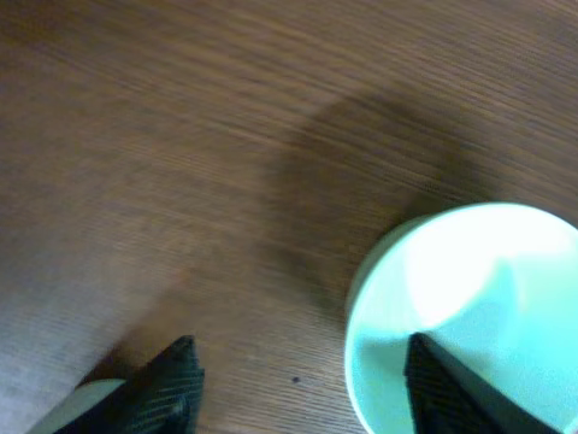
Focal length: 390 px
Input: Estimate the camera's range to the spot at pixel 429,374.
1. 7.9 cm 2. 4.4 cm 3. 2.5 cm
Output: 1.
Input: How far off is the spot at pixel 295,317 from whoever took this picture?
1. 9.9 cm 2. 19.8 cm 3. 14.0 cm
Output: 2.
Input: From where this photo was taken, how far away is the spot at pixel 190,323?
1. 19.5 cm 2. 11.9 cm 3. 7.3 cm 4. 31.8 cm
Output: 1.
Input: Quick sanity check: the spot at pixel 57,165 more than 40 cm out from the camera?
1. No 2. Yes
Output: 1.
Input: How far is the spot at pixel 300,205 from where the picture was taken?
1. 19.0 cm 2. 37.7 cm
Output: 1.
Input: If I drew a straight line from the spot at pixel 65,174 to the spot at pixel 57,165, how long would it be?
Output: 0.5 cm
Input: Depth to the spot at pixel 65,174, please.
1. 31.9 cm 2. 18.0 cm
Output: 2.
